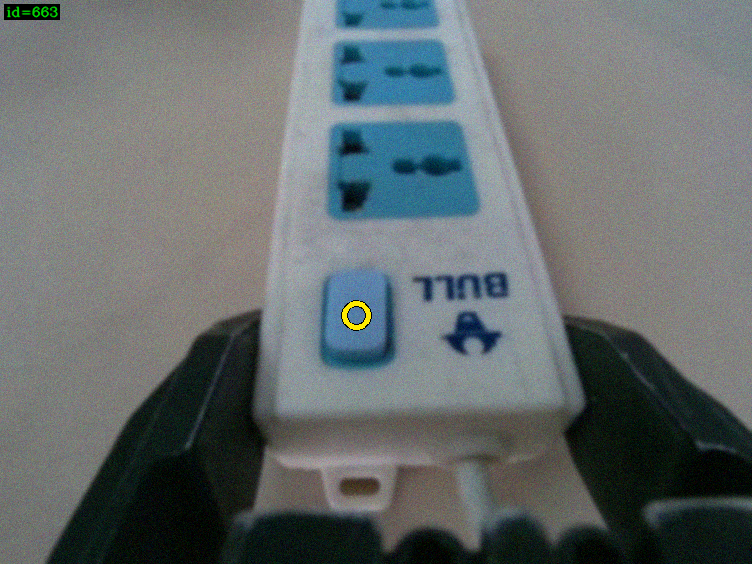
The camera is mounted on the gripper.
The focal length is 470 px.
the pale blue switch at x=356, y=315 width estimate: 0.5 inches.
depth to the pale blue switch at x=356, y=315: 3.1 inches.
